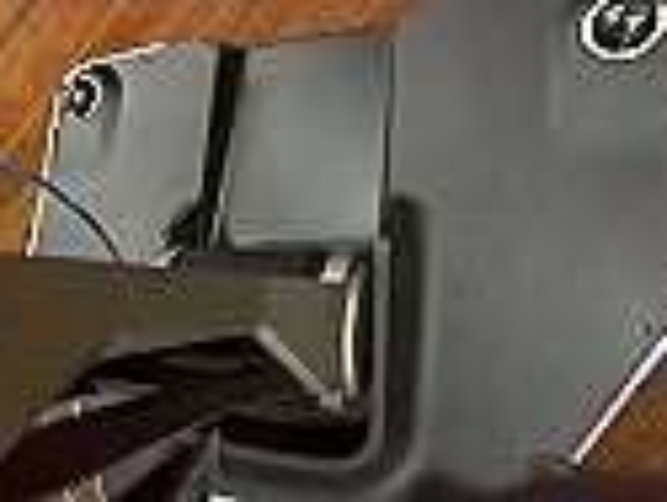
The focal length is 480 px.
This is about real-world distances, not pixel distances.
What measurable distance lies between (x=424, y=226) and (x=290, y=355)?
0.585 ft

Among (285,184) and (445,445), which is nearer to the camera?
(445,445)

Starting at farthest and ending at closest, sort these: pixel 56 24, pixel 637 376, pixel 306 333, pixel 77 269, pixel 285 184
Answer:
pixel 56 24, pixel 285 184, pixel 637 376, pixel 306 333, pixel 77 269

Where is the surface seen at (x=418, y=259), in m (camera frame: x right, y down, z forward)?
(0.069, 0.007, 0.400)

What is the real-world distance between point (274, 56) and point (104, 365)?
1.316ft

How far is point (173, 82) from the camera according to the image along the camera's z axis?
514mm

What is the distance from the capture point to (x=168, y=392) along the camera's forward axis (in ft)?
0.652

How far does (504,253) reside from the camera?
39.4 cm

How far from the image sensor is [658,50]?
381mm

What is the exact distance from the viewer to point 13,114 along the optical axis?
953 millimetres

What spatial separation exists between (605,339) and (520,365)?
0.063 m

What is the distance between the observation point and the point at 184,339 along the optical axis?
0.195m

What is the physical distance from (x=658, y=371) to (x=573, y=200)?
13.7 cm

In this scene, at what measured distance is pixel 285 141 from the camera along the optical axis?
498 millimetres

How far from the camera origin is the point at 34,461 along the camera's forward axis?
0.142 m

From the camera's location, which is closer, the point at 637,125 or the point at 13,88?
the point at 637,125

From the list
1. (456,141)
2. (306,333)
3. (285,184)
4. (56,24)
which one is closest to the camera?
(306,333)

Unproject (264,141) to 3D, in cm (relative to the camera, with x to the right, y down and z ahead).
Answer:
(-7.4, -11.6, 50.6)

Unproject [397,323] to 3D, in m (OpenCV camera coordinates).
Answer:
(0.051, 0.058, 0.391)

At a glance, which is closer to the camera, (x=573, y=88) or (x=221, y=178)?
(x=573, y=88)

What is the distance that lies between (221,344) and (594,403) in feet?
0.911

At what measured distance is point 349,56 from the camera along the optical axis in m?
0.497

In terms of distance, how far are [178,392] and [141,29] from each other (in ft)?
2.804
